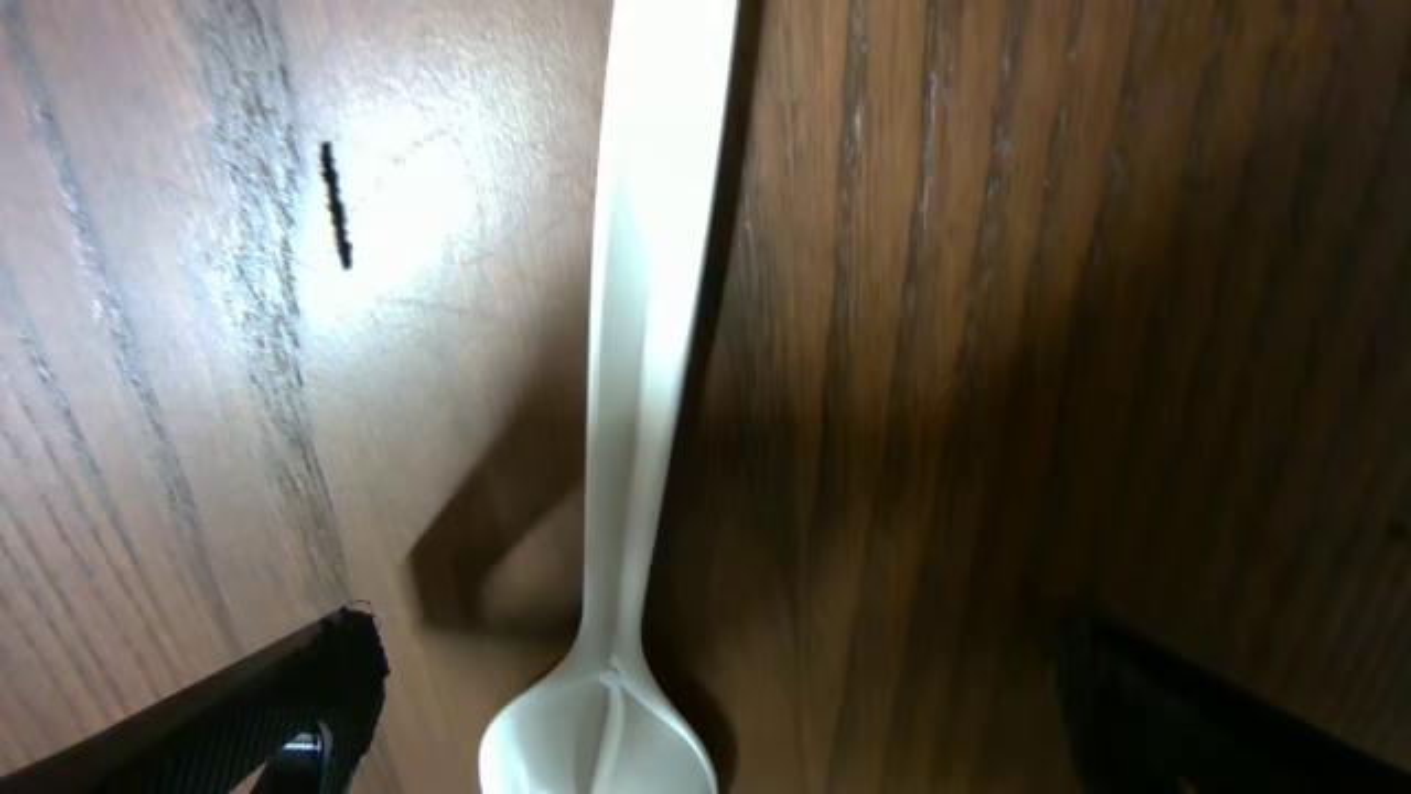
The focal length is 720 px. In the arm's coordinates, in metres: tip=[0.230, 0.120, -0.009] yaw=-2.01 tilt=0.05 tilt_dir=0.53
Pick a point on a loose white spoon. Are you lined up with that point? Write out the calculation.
Loose white spoon: at (629, 420)
Where the gripper would land: (706, 623)
Offset right in the picture ≈ -0.009 m
Offset up in the picture ≈ 0.031 m
Picture right, in the arm's axes = (cos(yaw), sin(yaw)) = (cos(-2.01), sin(-2.01)) = (-0.425, -0.905)
Picture up, in the arm's axes = (-sin(yaw), cos(yaw)) = (0.905, -0.425)
Move = offset right × picture right + offset up × picture up = -0.009 × (-0.425, -0.905) + 0.031 × (0.905, -0.425) = (0.032, -0.005) m
Target = tip + move = (0.230, 0.120) + (0.032, -0.005) = (0.262, 0.115) m
Length of the move = √(0.032² + (-0.005)²) = 0.032 m
Lined up (within 0.02 m)? 0.032 ≥ 0.02, so no
